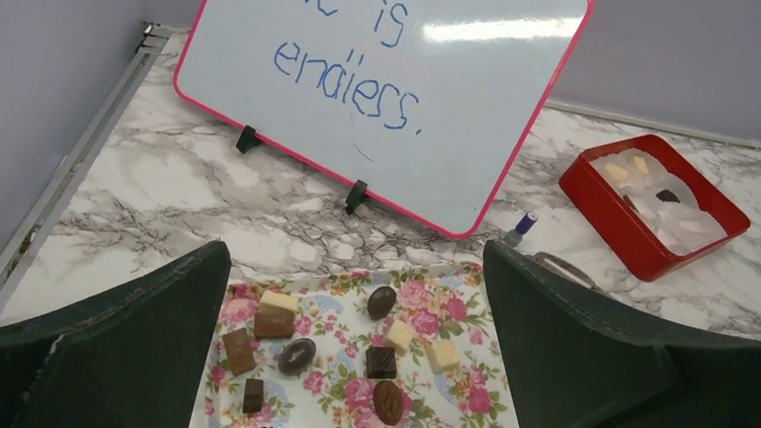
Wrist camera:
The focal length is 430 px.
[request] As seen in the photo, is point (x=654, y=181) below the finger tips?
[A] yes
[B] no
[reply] [B] no
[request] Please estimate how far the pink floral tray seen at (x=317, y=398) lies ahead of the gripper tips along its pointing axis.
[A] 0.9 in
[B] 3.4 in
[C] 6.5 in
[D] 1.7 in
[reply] [A] 0.9 in
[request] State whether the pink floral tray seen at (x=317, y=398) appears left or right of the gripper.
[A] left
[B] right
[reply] [A] left
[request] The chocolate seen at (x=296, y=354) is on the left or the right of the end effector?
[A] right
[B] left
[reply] [B] left
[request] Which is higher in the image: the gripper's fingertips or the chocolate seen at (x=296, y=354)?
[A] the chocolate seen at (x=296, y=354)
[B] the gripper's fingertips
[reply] [B] the gripper's fingertips
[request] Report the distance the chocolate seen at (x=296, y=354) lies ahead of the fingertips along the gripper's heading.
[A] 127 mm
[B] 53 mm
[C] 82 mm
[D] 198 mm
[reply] [B] 53 mm
